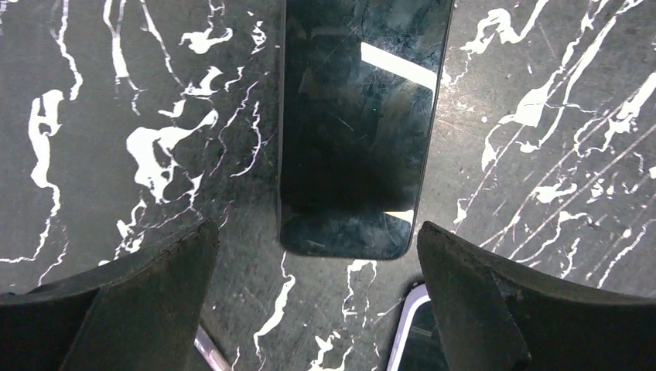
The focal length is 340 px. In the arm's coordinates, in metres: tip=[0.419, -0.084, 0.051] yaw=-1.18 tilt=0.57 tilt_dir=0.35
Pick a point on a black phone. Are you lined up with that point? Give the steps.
Black phone: at (363, 45)
Spot straight below the gripper: (316, 211)
Error right in the picture ~ 0.020 m
Error up in the picture ~ 0.077 m
Picture right, in the arm's axes = (cos(yaw), sin(yaw)) = (cos(-1.18), sin(-1.18)) = (0.381, -0.925)
Picture up, in the arm's axes = (-sin(yaw), cos(yaw)) = (0.925, 0.381)
Move = error right * picture right + error up * picture up = 0.020 * (0.381, -0.925) + 0.077 * (0.925, 0.381) = (0.079, 0.011) m
New position = tip + move = (0.419, -0.084) + (0.079, 0.011) = (0.498, -0.073) m
Distance to move = sqrt(0.079**2 + 0.011**2) = 0.080 m
Lined up (within 0.02 m)? 0.080 >= 0.02, so no
